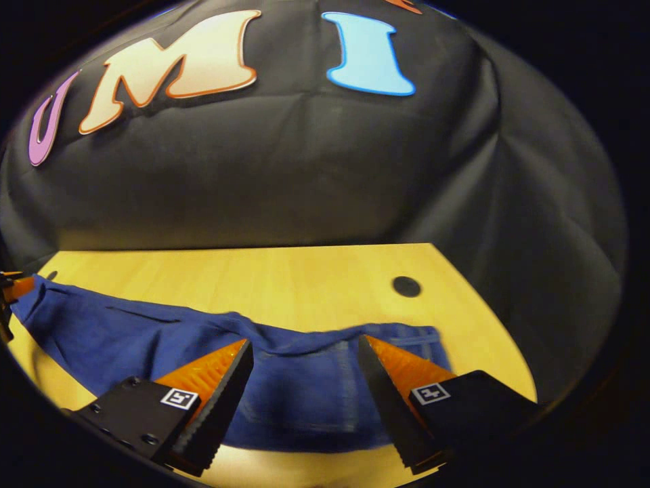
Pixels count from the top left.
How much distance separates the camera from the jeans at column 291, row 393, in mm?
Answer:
Looks like 155mm.
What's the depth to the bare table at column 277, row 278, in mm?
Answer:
Approximately 344mm.
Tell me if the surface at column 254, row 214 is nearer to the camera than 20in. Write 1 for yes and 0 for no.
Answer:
1
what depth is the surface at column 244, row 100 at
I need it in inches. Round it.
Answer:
Somewhere near 10in.
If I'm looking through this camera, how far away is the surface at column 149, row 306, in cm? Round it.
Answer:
Looks like 22cm.
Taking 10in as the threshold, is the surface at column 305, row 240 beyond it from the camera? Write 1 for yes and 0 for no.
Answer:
1
